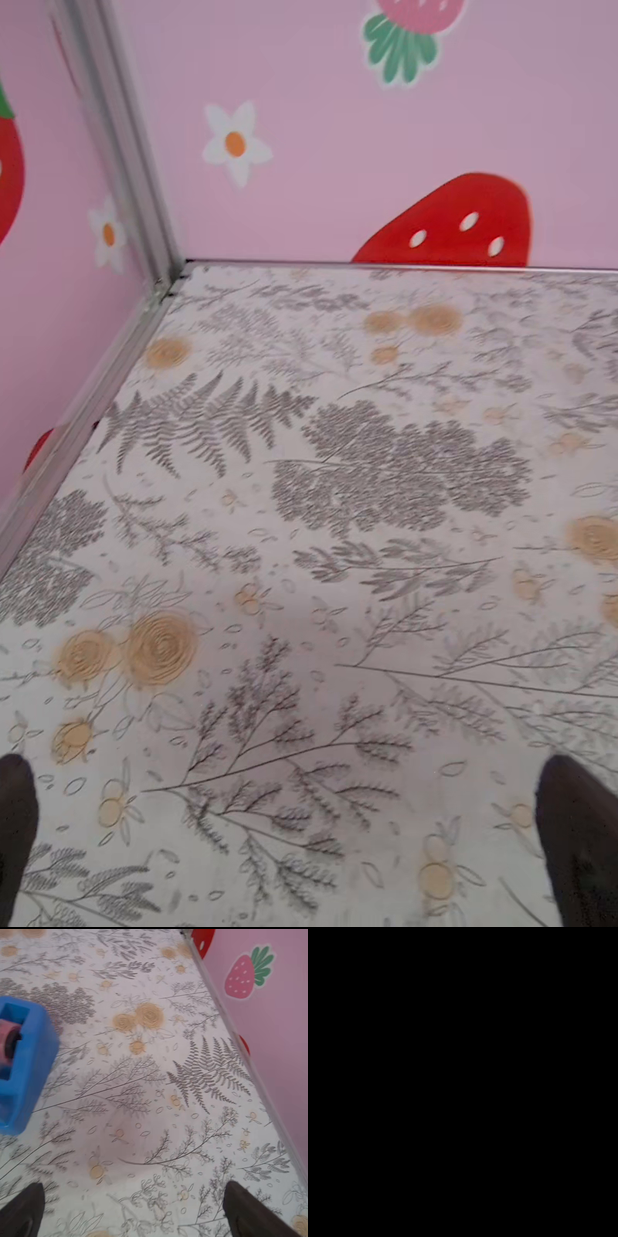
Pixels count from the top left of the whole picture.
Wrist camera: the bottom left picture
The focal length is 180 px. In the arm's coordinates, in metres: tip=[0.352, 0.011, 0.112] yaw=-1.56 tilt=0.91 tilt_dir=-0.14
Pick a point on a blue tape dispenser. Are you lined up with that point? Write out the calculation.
Blue tape dispenser: at (9, 1065)
Where the gripper would land if it went straight down: (114, 1187)
Offset right in the picture ≈ -0.107 m
Offset up in the picture ≈ 0.096 m
Picture right, in the arm's axes = (cos(yaw), sin(yaw)) = (cos(-1.56), sin(-1.56)) = (0.011, -1.000)
Picture up, in the arm's axes = (-sin(yaw), cos(yaw)) = (1.000, 0.011)
Move = offset right · picture right + offset up · picture up = -0.107 · (0.011, -1.000) + 0.096 · (1.000, 0.011) = (0.095, 0.108) m
Target = tip + move = (0.352, 0.011) + (0.095, 0.108) = (0.447, 0.119) m
Distance to move = √(0.095² + 0.108²) = 0.144 m
Lined up (within 0.02 m)? 0.144 ≥ 0.02, so no
